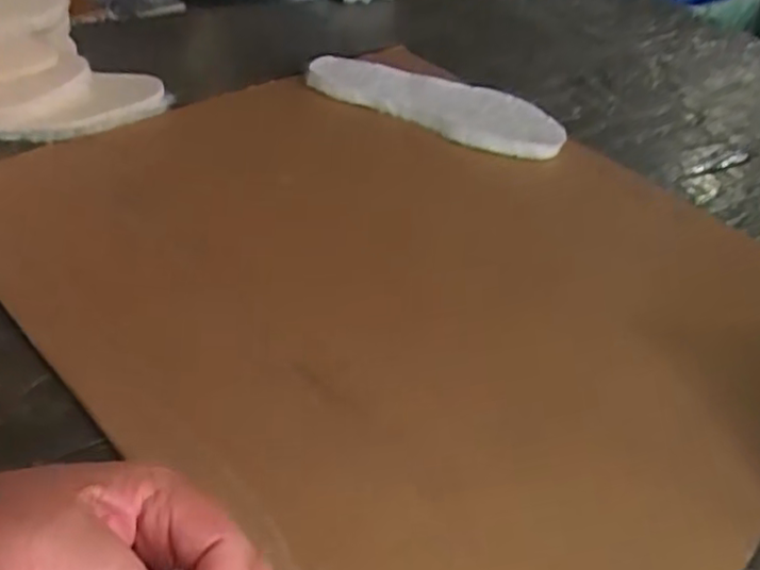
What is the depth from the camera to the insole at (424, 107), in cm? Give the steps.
Edge pixels: (304, 74), (565, 140)
Real size across the view ≈ 28.9 cm
Size in pixels = √((565 - 304)² + (140 - 74)²) = 269 px
Focal length ≈ 680 px
Depth = focal length · real size / size in pixels = 680 · 28.9 / 269 = 73.1 cm
